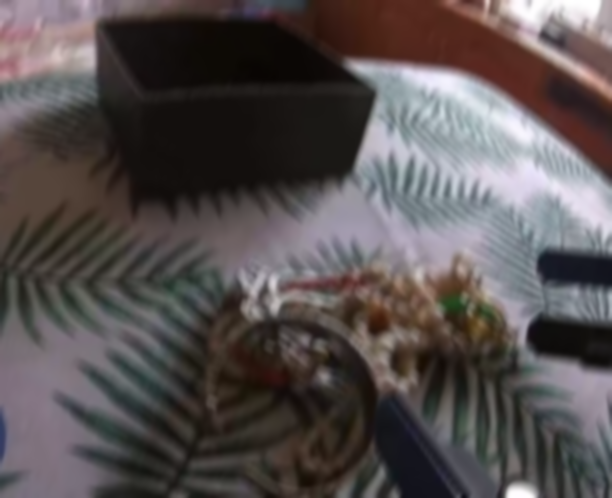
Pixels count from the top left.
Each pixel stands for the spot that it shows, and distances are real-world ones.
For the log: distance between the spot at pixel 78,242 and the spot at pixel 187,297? Approximately 0.056 m
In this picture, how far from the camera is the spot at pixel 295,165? Approximately 0.246 m
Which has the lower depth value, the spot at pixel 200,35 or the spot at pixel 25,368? The spot at pixel 25,368
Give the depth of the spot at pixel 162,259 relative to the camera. Approximately 0.191 m
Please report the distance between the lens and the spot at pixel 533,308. Approximately 0.230 m
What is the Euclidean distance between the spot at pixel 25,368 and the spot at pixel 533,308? Approximately 0.238 m
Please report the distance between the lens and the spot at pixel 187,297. Approximately 0.180 m
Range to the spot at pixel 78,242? Approximately 0.186 m
